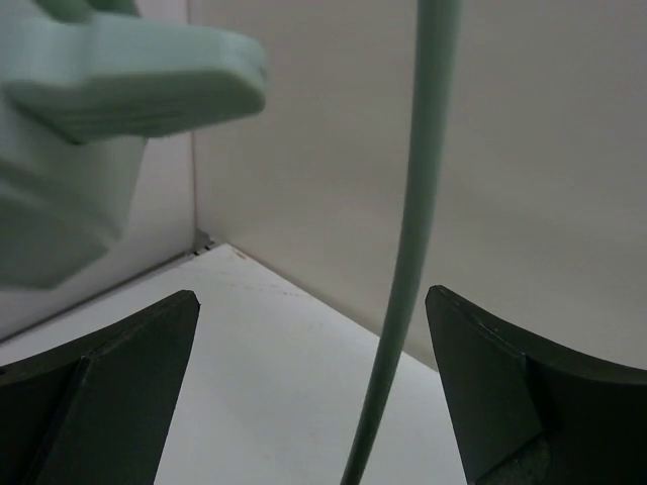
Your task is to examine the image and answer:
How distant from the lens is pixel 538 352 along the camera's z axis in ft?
0.275

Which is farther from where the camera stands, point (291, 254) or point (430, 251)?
point (291, 254)

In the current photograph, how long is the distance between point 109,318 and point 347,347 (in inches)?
15.10

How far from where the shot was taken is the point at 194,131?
78.7cm

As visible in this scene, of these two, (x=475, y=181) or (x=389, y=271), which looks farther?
(x=389, y=271)

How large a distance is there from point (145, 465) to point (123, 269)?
777mm

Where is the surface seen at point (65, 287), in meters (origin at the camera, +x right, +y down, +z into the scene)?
(-0.466, 0.075, 0.708)

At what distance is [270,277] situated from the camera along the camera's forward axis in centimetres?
77.2

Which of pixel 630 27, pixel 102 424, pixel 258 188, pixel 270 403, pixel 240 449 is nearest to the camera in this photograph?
pixel 102 424

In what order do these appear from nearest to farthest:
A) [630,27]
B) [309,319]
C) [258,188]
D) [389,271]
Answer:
[630,27], [389,271], [309,319], [258,188]

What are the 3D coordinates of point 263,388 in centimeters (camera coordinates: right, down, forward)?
(-8.7, 20.1, 55.8)

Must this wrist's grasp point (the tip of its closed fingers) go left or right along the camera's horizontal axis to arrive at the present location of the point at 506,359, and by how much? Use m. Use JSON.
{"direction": "right", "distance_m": 0.044}

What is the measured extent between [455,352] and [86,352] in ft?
0.317

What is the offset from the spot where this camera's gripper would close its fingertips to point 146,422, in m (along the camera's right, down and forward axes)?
(-0.043, 0.029, -0.043)

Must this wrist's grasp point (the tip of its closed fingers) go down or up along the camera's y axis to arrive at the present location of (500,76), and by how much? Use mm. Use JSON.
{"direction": "up", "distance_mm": 205}

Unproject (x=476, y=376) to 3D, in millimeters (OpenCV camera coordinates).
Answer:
(39, 34, 102)

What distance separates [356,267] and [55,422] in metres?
0.599

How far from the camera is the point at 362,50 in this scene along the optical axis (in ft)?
1.695

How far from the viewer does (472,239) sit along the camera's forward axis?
20.62 inches

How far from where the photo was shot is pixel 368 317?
0.689 meters

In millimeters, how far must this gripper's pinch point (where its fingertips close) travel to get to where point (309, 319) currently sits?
548

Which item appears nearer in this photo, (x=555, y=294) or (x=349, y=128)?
(x=555, y=294)

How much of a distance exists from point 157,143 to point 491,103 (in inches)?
22.88

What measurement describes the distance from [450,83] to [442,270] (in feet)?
0.815

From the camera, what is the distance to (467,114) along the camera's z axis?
1.541 feet

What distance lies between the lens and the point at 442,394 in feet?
1.920

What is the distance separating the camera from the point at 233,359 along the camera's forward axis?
59.6 centimetres
